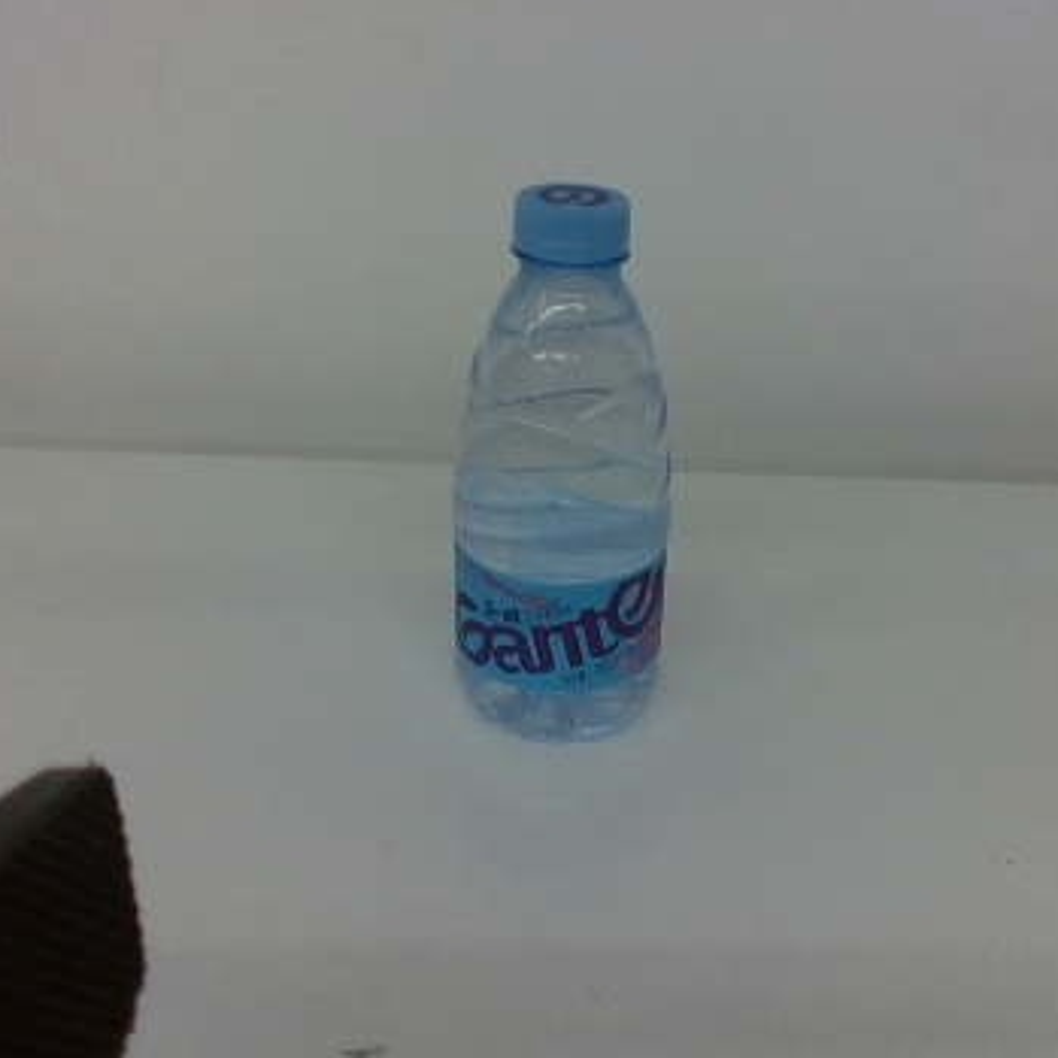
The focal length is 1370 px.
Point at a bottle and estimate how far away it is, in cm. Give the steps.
Pixel: (565, 431)
Edge pixels: (459, 462), (668, 462)
Size in the image = 668 - 459 = 209 px
Real size ≈ 6.2 cm
Depth = focal length × real size / size in the image = 1370 × 6.2 / 209 = 40.6 cm
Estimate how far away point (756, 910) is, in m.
0.38
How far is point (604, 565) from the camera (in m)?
0.40
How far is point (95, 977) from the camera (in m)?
0.11
